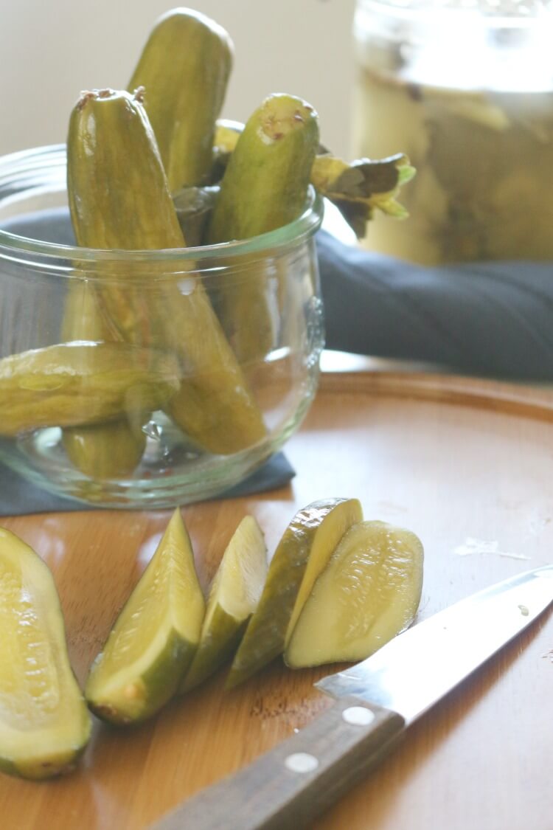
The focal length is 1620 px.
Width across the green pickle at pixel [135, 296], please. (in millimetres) 28 millimetres.
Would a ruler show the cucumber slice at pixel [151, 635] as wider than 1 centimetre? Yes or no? Yes.
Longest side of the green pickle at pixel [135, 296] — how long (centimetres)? 11.0 centimetres.
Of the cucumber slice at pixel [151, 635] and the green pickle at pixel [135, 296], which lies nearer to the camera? The cucumber slice.
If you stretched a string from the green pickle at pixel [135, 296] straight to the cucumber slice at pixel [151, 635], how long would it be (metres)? 0.107 metres.
